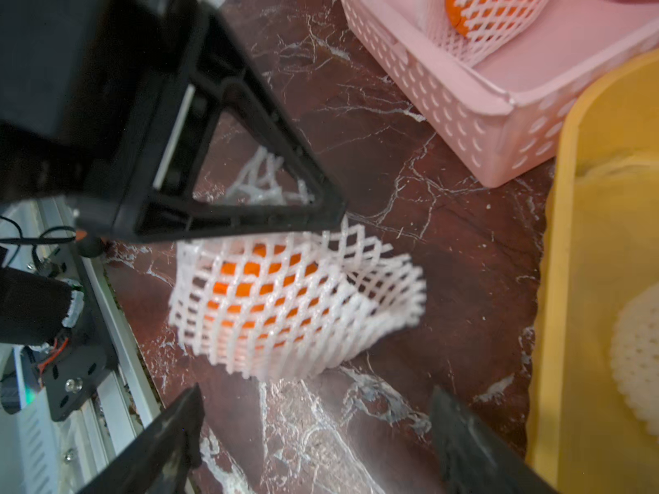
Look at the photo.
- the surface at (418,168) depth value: 0.22 m
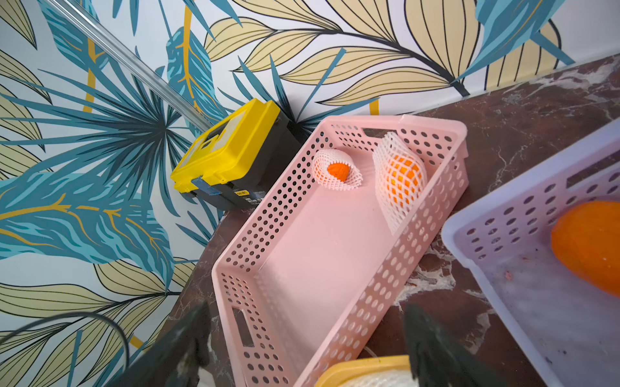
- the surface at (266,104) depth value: 0.46 m
